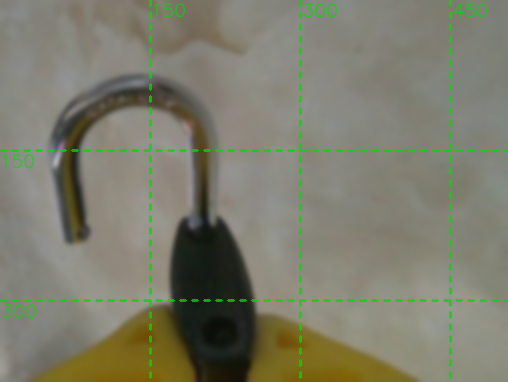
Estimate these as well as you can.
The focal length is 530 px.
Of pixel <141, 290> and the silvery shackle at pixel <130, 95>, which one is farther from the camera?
pixel <141, 290>
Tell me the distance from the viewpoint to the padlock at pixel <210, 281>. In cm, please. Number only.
8.5
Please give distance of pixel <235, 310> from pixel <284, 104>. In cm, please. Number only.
5.6
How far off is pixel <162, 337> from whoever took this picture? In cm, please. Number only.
8.2
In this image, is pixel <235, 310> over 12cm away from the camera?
No
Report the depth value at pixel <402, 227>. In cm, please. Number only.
11.1
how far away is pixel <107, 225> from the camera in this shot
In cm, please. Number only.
18.6
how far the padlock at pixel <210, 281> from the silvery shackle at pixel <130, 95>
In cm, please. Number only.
3.2
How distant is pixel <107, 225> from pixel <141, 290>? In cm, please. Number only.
2.6
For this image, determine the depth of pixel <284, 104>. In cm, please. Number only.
12.2
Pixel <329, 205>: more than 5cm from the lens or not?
Yes
